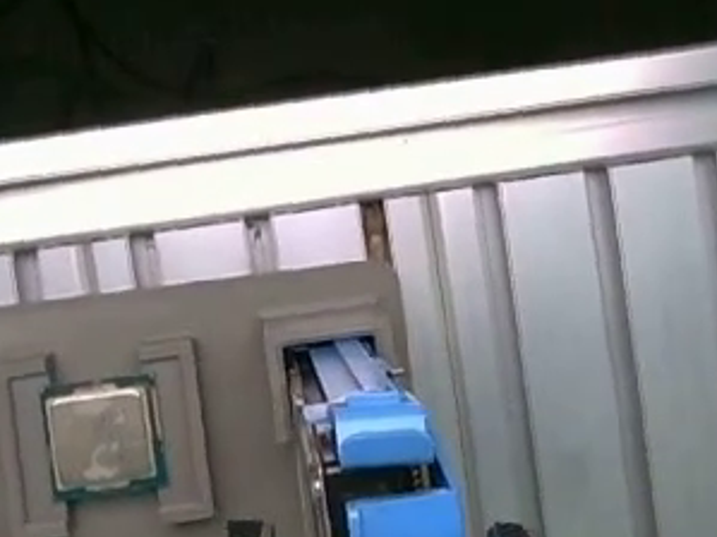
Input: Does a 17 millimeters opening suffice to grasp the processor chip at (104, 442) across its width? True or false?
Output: false
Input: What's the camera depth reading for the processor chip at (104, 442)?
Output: about 304 millimeters
